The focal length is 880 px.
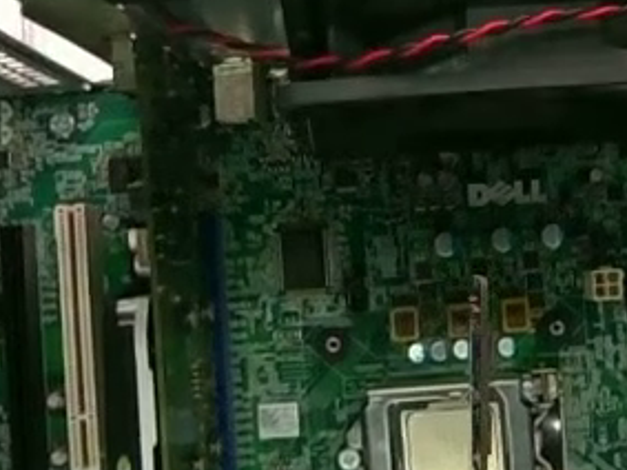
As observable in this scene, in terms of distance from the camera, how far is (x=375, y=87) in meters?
0.15

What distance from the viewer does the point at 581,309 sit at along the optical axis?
28.7 centimetres

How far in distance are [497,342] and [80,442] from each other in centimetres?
13.6

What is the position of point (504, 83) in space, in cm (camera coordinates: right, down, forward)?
(3.3, -2.6, 14.9)

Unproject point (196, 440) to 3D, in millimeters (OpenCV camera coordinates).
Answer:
(-32, 58, 253)

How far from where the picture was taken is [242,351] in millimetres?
297

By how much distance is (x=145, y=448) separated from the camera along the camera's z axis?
227 mm

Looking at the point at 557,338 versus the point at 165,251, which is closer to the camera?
the point at 165,251

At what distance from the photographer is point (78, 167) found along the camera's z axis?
30.3 centimetres

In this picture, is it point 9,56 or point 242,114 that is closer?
point 9,56

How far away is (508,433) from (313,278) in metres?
0.08

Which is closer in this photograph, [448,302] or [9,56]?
[9,56]

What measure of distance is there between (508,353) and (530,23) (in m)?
0.16

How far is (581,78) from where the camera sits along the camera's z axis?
0.15 meters

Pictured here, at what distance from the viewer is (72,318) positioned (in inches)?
11.42

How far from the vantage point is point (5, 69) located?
0.883ft

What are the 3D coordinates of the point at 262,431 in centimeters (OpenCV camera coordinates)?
(-1.6, 6.5, 29.5)

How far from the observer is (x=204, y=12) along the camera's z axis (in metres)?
0.17

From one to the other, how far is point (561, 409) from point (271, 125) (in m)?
0.14

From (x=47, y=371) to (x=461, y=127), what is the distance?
0.542 feet

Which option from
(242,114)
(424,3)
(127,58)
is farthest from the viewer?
(242,114)

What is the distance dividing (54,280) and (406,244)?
116mm

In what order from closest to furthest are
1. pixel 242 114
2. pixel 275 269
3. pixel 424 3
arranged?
pixel 424 3 → pixel 242 114 → pixel 275 269
